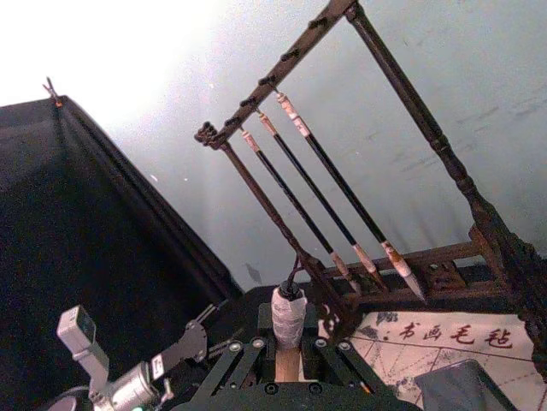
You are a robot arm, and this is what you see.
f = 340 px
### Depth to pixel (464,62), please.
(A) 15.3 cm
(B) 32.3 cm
(B)

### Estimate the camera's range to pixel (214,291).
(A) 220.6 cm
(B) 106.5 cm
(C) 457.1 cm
(B)

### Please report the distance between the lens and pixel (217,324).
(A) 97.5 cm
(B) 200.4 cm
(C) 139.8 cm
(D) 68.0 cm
(A)

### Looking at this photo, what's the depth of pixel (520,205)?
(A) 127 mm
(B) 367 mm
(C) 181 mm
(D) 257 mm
(B)

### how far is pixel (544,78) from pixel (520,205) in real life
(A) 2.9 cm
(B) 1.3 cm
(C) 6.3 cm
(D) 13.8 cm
(D)

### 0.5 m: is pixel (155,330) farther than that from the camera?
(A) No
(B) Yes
(B)

